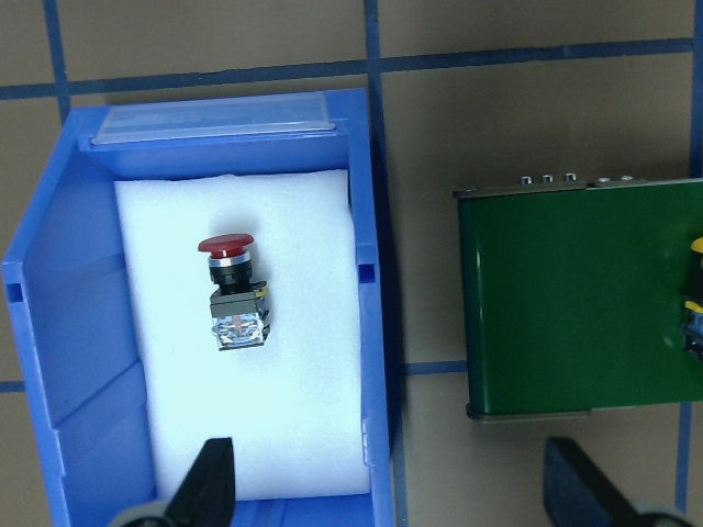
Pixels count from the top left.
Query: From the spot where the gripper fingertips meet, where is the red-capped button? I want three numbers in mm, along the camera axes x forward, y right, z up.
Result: (192, -93, 40)
